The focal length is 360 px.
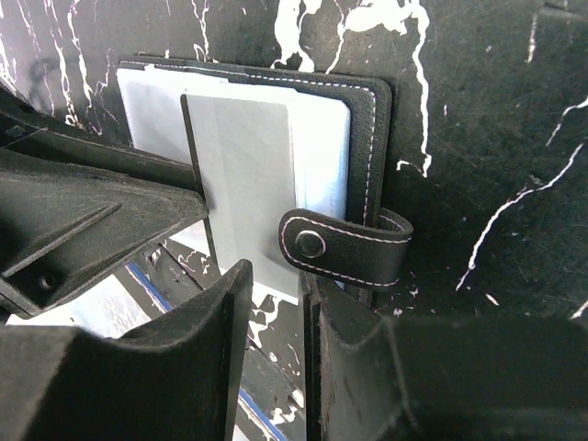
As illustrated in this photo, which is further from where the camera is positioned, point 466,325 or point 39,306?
point 39,306

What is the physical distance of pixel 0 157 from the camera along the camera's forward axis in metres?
0.127

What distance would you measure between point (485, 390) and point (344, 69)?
0.102 meters

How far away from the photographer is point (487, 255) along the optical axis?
0.105 meters

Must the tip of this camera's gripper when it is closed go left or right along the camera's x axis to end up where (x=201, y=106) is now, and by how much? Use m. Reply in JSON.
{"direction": "left", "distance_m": 0.028}

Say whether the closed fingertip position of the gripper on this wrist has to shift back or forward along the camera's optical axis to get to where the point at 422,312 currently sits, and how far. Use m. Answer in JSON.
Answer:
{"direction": "back", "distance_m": 0.020}

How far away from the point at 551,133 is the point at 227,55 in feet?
0.375

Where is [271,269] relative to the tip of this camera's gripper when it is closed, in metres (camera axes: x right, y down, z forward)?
(-0.002, 0.004, 0.012)

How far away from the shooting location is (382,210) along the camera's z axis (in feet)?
0.397

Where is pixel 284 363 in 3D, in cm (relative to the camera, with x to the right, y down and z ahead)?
(-0.6, 8.1, 21.1)

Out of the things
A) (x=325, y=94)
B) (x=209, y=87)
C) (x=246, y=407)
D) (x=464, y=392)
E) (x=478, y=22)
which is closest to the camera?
(x=464, y=392)

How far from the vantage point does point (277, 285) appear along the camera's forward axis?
16.5 cm

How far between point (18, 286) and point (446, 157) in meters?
0.164

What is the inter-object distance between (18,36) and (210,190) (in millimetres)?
263

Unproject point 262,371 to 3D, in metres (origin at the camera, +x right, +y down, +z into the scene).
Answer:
(-0.021, 0.098, 0.239)

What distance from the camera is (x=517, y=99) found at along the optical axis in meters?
0.085

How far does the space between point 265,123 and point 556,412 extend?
112 millimetres

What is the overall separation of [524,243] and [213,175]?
0.374 feet

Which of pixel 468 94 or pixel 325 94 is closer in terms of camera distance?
pixel 468 94

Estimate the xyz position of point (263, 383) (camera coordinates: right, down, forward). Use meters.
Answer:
(-0.021, 0.109, 0.245)

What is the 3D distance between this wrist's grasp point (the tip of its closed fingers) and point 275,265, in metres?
0.010

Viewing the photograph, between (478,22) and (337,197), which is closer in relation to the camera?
(478,22)

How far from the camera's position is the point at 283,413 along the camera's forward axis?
0.796 ft

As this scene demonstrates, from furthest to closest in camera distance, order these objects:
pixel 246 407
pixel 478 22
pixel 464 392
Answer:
pixel 246 407 → pixel 478 22 → pixel 464 392

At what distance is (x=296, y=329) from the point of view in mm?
188

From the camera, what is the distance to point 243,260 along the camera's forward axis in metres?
0.139

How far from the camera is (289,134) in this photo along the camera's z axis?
0.121m
